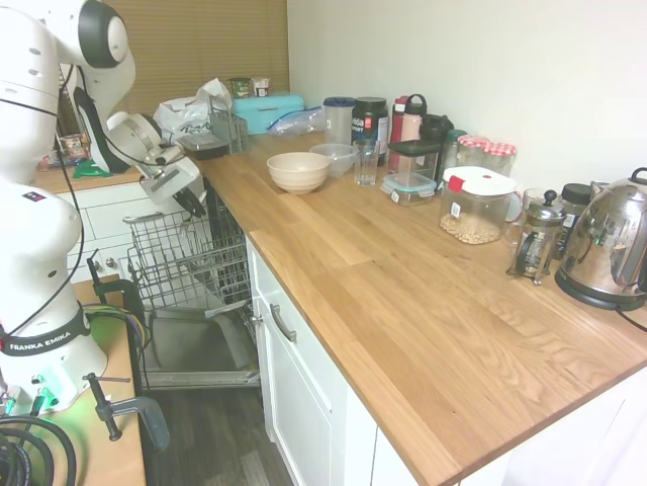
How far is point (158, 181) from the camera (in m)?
1.15
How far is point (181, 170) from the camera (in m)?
1.10
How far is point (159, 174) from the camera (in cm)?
111.7
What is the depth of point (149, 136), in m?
1.00
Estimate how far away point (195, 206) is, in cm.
118.5
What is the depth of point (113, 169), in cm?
97.3
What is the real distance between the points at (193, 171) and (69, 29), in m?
0.52
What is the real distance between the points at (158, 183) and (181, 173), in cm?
10.2
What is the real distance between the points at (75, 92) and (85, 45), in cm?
24.4
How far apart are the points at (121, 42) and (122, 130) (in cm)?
36.0
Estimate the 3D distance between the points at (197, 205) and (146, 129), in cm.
27.3
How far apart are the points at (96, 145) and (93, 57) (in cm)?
33.4
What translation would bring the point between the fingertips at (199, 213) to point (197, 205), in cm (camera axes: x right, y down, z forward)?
-0.2, -2.4, -1.4
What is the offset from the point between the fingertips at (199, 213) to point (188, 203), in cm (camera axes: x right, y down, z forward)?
-2.4, -2.8, -3.0
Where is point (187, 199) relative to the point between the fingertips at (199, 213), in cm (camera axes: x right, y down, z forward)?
-2.5, -3.7, -3.6
